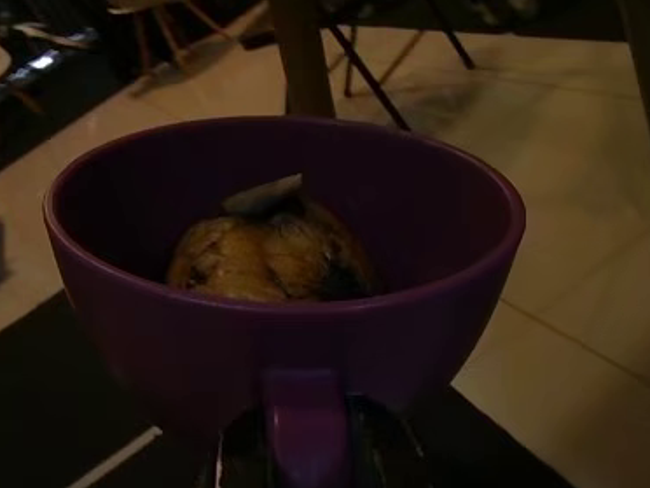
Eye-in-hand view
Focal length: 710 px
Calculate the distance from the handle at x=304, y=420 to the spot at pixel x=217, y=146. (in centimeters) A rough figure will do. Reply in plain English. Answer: The handle at x=304, y=420 and the spot at pixel x=217, y=146 sit about 12 centimeters from each other.
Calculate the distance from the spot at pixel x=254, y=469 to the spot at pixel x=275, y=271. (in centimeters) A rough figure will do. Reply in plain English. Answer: The spot at pixel x=254, y=469 and the spot at pixel x=275, y=271 sit about 8 centimeters from each other.
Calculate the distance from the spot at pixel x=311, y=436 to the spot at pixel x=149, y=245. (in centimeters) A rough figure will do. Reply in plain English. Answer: The spot at pixel x=311, y=436 and the spot at pixel x=149, y=245 sit about 11 centimeters from each other.
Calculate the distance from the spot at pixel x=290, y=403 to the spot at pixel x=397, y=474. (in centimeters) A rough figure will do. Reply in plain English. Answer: The spot at pixel x=290, y=403 and the spot at pixel x=397, y=474 sit about 2 centimeters from each other.
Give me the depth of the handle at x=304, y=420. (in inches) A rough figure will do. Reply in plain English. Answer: The z-distance from the camera to the handle at x=304, y=420 is 4 inches.
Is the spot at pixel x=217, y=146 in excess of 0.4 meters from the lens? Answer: No
